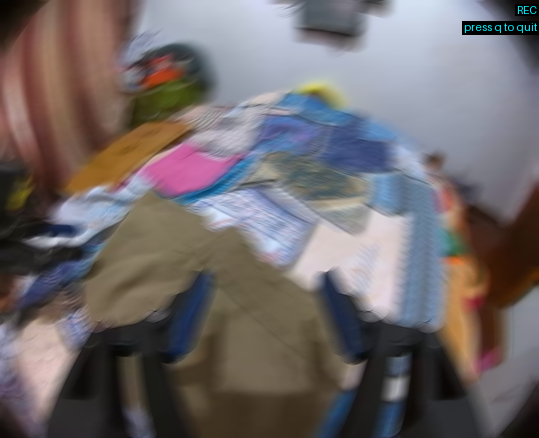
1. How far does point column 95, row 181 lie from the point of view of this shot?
~50.6 centimeters
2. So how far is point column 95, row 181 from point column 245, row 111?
~56.3 centimeters
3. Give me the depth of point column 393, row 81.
~91.3 centimeters
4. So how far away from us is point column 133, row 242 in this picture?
~21.7 centimeters
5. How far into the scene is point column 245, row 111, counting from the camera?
~64.4 centimeters
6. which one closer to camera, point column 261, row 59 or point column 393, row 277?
point column 393, row 277
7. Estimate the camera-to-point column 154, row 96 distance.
~114.8 centimeters
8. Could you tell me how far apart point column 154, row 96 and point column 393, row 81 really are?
~164.3 centimeters
